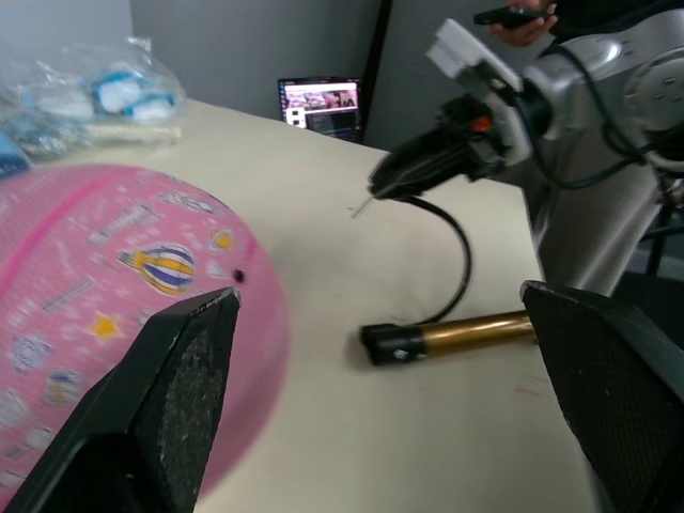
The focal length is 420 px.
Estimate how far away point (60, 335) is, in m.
0.121
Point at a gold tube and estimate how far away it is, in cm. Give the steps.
Location: (483, 331)
Edges: (475, 319), (479, 346)
Size in the image = √((479 - 475)² + (346 - 319)²) = 27 px
True size ≈ 2.3 cm
Depth = focal length × true size / size in the image = 420 × 2.3 / 27 = 35.8 cm
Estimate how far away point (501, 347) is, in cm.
37.0
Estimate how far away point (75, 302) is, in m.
0.126
